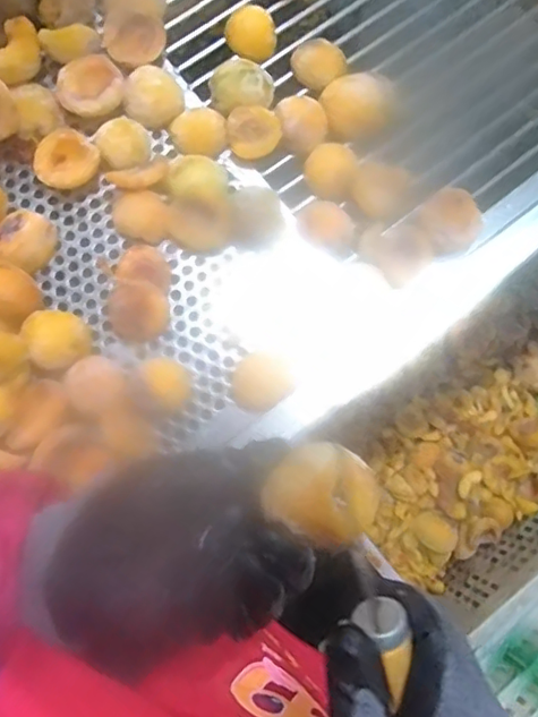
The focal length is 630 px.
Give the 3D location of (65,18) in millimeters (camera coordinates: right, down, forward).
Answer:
(-195, -325, 600)

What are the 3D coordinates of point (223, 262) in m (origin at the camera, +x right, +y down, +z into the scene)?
(-0.044, -0.093, 0.609)

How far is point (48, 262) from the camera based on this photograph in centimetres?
59.6

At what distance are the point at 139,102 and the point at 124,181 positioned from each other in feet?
0.262

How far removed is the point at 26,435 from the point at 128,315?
0.134 m

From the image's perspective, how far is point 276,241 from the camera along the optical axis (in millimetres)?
605

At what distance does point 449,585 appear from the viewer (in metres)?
1.022

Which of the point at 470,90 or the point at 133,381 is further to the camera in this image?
the point at 470,90

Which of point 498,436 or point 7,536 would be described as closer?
point 7,536

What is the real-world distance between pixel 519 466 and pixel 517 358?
0.215 m

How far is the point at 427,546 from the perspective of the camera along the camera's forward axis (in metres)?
1.016

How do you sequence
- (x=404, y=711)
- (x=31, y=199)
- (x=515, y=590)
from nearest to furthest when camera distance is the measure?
(x=404, y=711) < (x=31, y=199) < (x=515, y=590)

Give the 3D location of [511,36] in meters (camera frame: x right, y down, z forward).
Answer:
(0.260, -0.345, 0.674)

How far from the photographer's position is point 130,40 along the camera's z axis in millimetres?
619

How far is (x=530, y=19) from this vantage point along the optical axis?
0.679m

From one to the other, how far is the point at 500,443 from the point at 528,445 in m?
0.044

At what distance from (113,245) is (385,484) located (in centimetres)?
63.8

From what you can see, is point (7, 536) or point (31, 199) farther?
point (31, 199)

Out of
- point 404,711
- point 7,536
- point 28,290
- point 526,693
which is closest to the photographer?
point 404,711

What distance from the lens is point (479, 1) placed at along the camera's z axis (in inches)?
26.87

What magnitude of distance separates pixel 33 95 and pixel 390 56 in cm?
37.0

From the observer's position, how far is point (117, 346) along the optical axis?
0.586m

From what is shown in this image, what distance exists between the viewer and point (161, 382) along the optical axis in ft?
1.849
